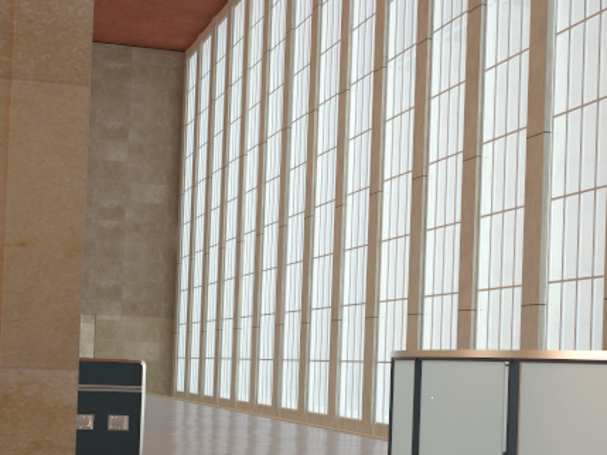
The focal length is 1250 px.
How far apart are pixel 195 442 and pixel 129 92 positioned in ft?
140

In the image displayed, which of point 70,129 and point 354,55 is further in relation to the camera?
point 354,55

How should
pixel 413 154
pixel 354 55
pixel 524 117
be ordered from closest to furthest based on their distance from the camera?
pixel 524 117
pixel 413 154
pixel 354 55

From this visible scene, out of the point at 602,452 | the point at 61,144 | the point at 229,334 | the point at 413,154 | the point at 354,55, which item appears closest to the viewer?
the point at 61,144

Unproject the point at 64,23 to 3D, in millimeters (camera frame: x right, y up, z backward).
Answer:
(-1726, 1468, -9266)

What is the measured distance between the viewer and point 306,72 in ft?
142

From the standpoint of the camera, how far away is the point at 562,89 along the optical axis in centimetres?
2520

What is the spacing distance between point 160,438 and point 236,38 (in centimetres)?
3209

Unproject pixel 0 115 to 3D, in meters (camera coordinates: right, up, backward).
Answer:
(-2.16, 0.79, -9.10)

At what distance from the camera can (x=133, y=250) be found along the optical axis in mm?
63478

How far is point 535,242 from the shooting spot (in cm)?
2547

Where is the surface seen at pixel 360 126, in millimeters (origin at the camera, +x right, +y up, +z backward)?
(1685, 2969, -37407)

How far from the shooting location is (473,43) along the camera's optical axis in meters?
29.3

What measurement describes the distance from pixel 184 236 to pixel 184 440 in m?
39.2

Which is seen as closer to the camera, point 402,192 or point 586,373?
point 586,373

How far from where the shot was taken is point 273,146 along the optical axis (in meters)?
47.0

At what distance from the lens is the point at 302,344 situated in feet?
135

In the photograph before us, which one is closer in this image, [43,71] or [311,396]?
[43,71]

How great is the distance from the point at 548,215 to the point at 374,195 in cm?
1039

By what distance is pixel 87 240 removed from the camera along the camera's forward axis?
62892 millimetres

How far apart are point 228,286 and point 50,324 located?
4394 centimetres

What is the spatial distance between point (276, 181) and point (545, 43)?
2150 cm

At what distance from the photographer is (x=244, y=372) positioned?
49330 mm
